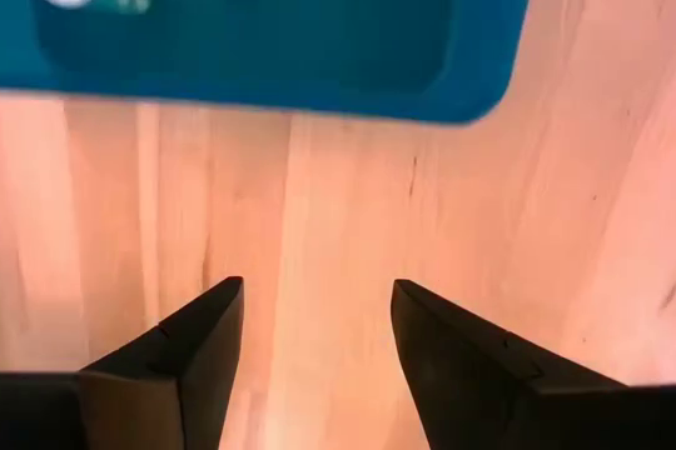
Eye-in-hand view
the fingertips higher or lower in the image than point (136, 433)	higher
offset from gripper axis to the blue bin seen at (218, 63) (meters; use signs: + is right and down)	-0.047, -0.066
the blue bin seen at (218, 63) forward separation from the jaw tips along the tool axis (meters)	0.153
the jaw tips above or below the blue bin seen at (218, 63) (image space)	below
